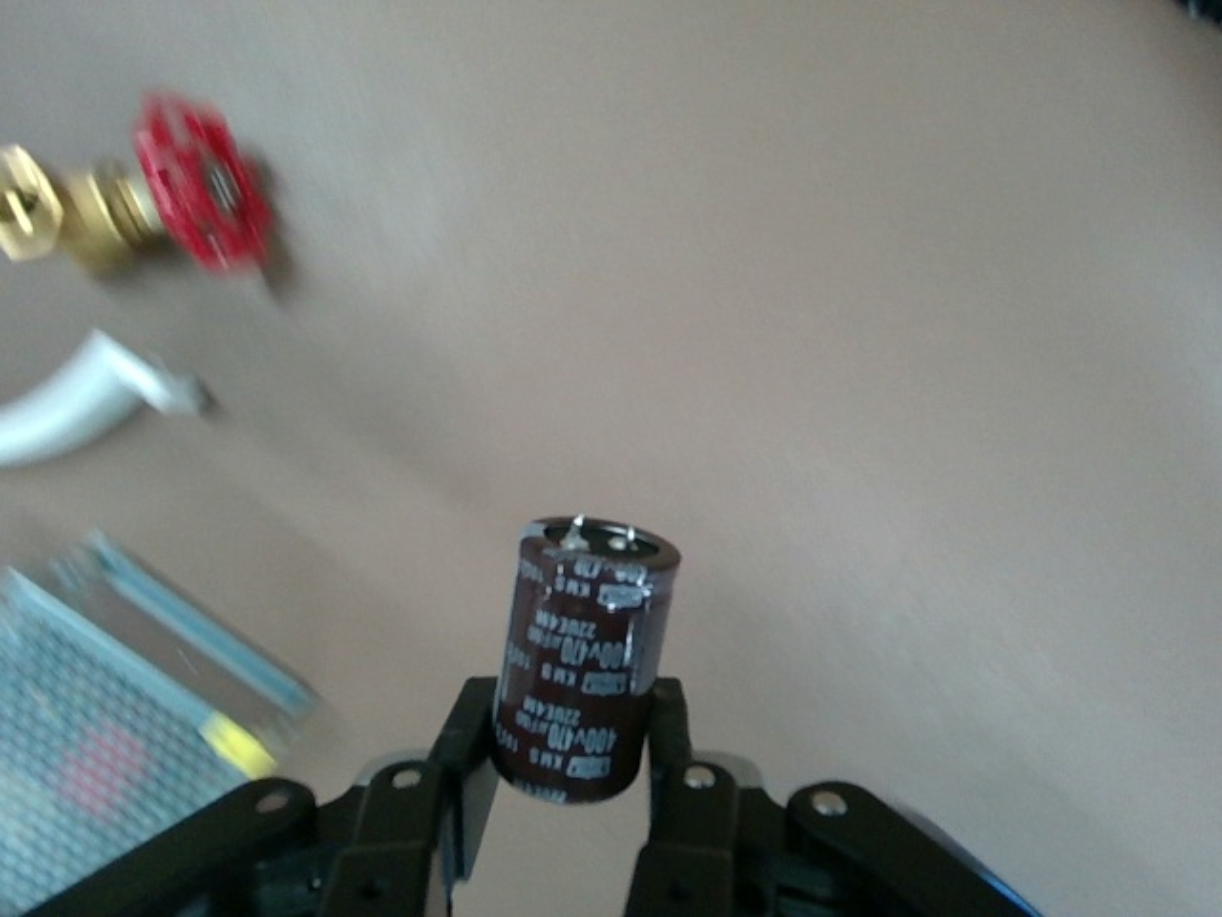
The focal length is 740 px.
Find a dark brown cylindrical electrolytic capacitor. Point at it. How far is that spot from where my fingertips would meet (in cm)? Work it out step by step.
Where the fingertips would meet: at (570, 746), depth ≈ 16.4 cm
Dark brown cylindrical electrolytic capacitor: at (583, 660), depth ≈ 12.5 cm
Forward = object depth - fingertip depth = 12.5 - 16.4 = -3.9 cm
Right of the fingertips ≈ 0.5 cm
Down from the fingertips ≈ -3.0 cm
Distance = sqrt(forward^2 + right^2 + down^2) = sqrt((-3.9)^2 + 0.5^2 + (-3.0)^2) = 4.9 cm
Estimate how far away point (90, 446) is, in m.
0.265
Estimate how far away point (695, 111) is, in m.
0.268
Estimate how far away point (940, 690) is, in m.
0.306
